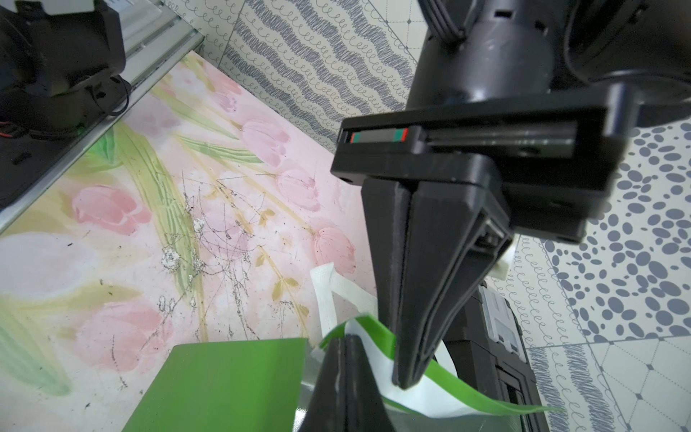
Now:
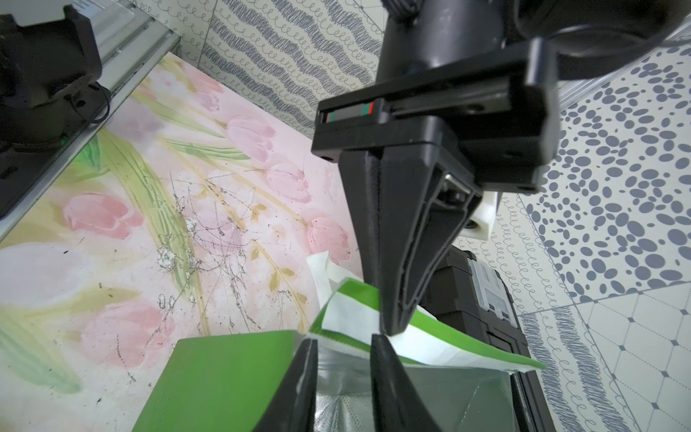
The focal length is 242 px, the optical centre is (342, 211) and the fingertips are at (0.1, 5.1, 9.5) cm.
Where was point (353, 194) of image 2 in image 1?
[376, 226]
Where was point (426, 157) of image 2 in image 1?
[470, 200]
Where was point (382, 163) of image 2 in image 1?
[415, 198]
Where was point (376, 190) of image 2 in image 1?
[405, 226]
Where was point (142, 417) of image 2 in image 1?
[129, 426]
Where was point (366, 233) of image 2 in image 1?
[387, 272]
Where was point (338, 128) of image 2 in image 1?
[365, 151]
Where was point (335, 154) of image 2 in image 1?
[359, 179]
